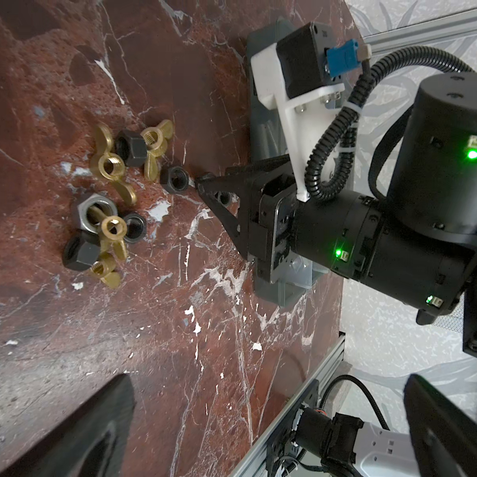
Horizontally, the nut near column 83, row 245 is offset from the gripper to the left.
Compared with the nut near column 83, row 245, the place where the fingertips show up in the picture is lower.
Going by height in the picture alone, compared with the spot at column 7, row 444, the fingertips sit higher.
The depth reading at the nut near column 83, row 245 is 16.2 centimeters.
